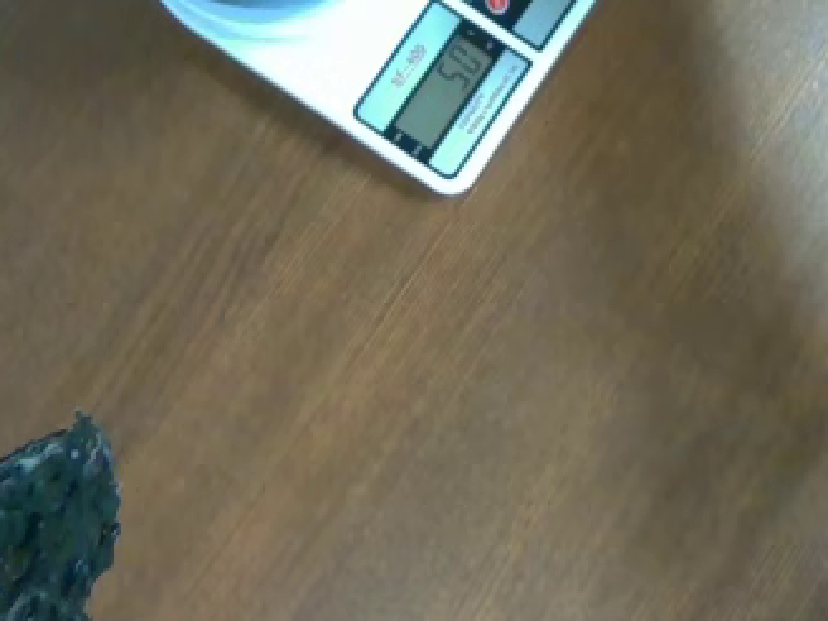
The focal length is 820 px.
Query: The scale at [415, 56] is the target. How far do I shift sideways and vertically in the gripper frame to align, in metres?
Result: 0.043 m to the left, then 0.038 m down
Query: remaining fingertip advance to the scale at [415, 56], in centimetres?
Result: 29.7 cm
